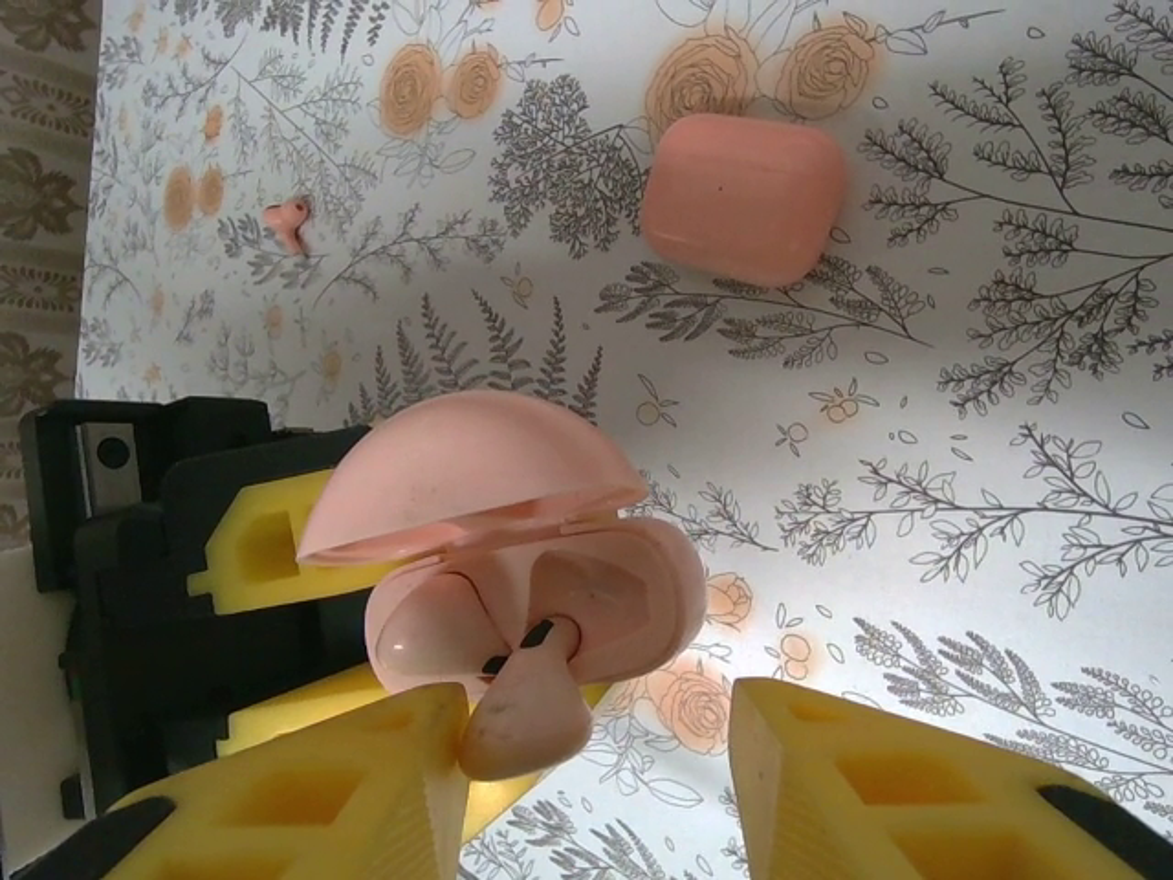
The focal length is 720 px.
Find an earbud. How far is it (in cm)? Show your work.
Pixel: (532, 719)
Endpoints: (513, 651), (530, 773)
Span in pixels = √((530 − 513)² + (773 − 651)²) = 123 px
Actual span ≈ 1.5 cm
Distance from the camera = focal length × actual span ÷ span in pixels = 720 × 1.5 ÷ 123 = 8.8 cm
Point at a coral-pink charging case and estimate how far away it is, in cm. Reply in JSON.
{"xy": [495, 494], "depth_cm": 8.0}
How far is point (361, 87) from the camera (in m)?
0.333
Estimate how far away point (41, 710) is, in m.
0.124
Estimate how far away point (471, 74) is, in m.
0.290
